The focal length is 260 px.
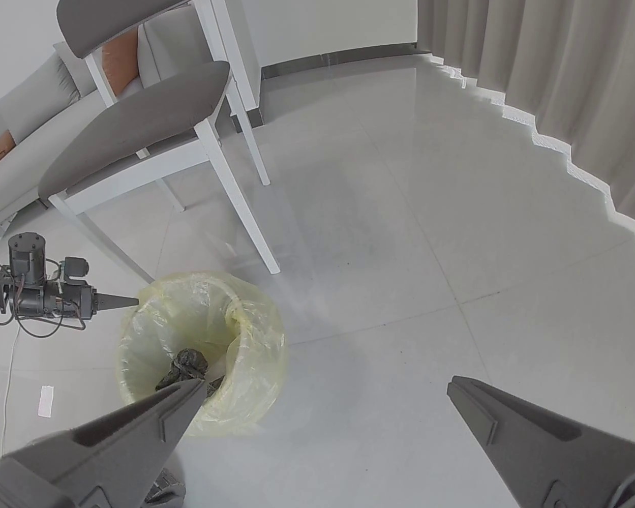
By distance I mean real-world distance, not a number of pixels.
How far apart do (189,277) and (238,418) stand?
227mm

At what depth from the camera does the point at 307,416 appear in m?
0.47

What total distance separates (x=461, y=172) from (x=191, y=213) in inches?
37.01

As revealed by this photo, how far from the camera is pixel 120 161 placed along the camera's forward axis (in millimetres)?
374

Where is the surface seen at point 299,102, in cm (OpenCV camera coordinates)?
(-10.0, -80.5, 128.3)

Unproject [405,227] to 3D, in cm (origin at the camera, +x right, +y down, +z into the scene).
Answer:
(23.8, -7.2, 68.9)

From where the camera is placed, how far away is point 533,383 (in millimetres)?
406

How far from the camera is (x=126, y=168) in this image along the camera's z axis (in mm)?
368

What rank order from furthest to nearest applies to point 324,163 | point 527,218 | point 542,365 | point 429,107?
1. point 429,107
2. point 324,163
3. point 527,218
4. point 542,365

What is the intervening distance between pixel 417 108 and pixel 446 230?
0.74 m

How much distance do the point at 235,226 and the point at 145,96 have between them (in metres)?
0.44

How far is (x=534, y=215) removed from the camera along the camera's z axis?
632mm

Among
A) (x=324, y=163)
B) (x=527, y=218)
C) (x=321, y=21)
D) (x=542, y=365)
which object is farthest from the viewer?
(x=321, y=21)

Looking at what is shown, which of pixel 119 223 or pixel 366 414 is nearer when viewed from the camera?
pixel 366 414

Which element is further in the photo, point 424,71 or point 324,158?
point 424,71

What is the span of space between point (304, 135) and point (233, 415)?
3.410ft

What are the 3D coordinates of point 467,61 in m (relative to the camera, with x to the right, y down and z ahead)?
(0.817, -1.050, 1.108)

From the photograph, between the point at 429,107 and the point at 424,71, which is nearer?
the point at 429,107

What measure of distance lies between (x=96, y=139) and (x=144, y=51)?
2.426 feet

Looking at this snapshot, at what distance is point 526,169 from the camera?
0.74 metres

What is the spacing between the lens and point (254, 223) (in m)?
0.53

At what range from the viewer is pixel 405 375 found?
0.48m

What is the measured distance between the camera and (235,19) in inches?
35.76
